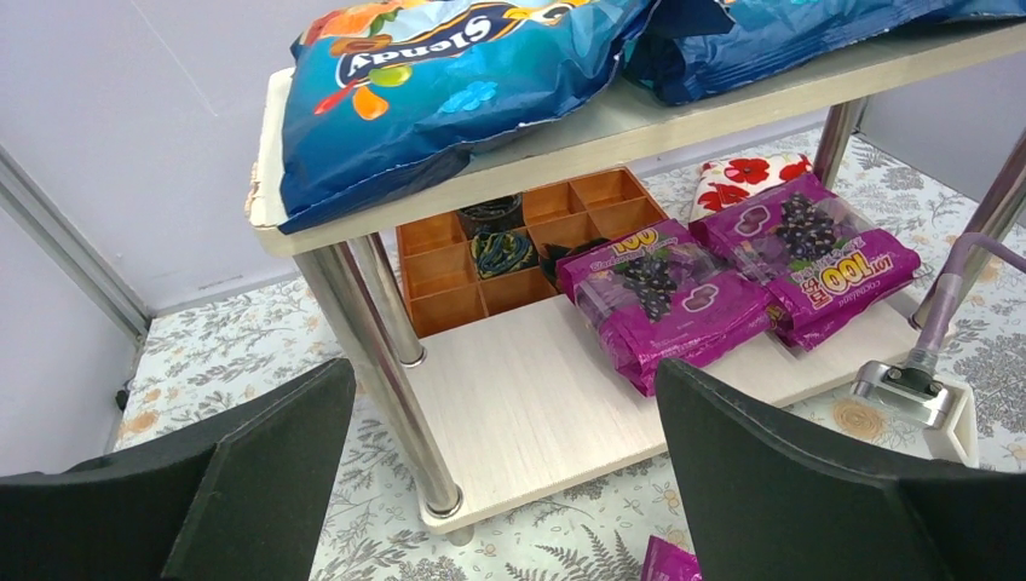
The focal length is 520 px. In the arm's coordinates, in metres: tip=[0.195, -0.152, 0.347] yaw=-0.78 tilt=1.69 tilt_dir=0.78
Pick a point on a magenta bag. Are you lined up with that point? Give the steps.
Magenta bag: at (668, 305)
Spot straight below the gripper: below the picture
Offset right in the picture: about 0.110 m
Offset up in the picture: about 0.231 m
Picture right, in the arm's axes = (cos(yaw), sin(yaw)) = (cos(-0.78), sin(-0.78)) = (0.711, -0.703)
Picture up, in the arm's axes = (-sin(yaw), cos(yaw)) = (0.703, 0.711)
Move = offset right * picture right + offset up * picture up = 0.110 * (0.711, -0.703) + 0.231 * (0.703, 0.711) = (0.241, 0.087) m
New position = tip + move = (0.195, -0.152) + (0.241, 0.087) = (0.436, -0.065) m
Distance to move = sqrt(0.241^2 + 0.087^2) = 0.256 m
Lined up (within 0.02 m)? 0.256 >= 0.02, so no
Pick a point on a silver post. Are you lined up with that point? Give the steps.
Silver post: at (329, 269)
Spot straight below the gripper: below the picture
Offset right in the picture: about -0.086 m
Offset up in the picture: about 0.082 m
Picture right, in the arm's axes = (cos(yaw), sin(yaw)) = (cos(-0.78), sin(-0.78)) = (0.711, -0.703)
Picture up, in the arm's axes = (-sin(yaw), cos(yaw)) = (0.703, 0.711)
Move = offset right * picture right + offset up * picture up = -0.086 * (0.711, -0.703) + 0.082 * (0.703, 0.711) = (-0.003, 0.119) m
New position = tip + move = (0.195, -0.152) + (-0.003, 0.119) = (0.192, -0.033) m
Distance to move = sqrt((-0.003)^2 + 0.119^2) = 0.119 m
Lined up (within 0.02 m)? 0.119 >= 0.02, so no
